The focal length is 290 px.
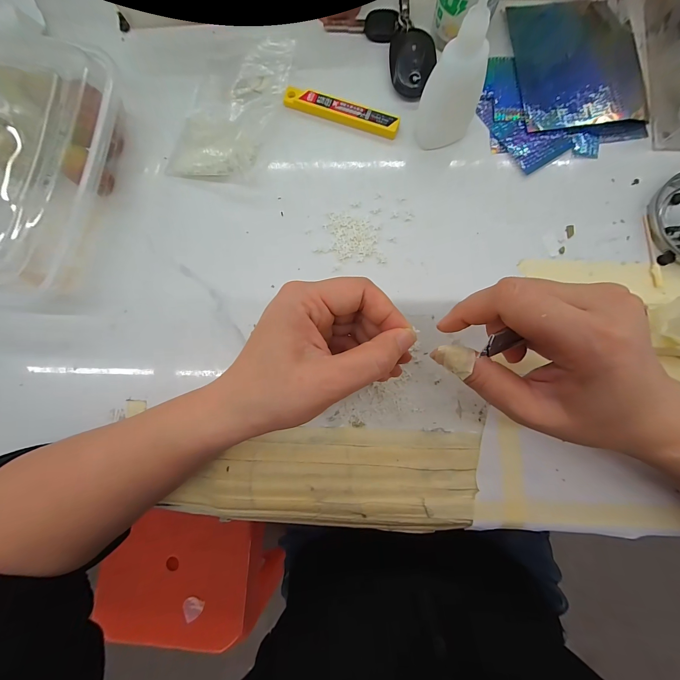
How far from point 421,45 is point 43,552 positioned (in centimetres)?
44.5

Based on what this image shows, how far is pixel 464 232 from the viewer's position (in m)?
0.233

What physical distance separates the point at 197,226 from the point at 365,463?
23.7cm

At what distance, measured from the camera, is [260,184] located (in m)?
0.246

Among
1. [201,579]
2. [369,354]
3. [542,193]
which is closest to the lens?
[369,354]

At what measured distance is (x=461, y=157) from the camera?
240 millimetres

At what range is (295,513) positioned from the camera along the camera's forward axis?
0.217 m

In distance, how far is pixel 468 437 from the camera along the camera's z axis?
0.214 metres

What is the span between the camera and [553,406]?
142 millimetres

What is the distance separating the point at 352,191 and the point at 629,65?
26.1 cm

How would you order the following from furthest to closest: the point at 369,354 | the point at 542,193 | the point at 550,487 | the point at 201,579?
1. the point at 201,579
2. the point at 542,193
3. the point at 550,487
4. the point at 369,354

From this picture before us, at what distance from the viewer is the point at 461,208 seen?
23.5cm

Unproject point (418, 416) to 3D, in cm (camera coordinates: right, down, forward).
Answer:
(6.0, 5.8, 21.8)

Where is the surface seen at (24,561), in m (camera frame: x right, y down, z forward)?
(-0.181, 0.127, 0.164)

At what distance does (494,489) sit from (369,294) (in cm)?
16.8

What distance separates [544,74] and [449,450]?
322 millimetres

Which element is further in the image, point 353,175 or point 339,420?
point 353,175

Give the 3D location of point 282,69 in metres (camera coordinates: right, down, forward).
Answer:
(-0.048, -0.226, 0.239)

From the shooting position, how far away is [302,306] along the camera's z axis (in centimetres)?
15.1

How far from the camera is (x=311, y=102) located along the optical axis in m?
0.245

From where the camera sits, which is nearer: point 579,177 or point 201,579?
point 579,177

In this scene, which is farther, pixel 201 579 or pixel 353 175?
pixel 201 579
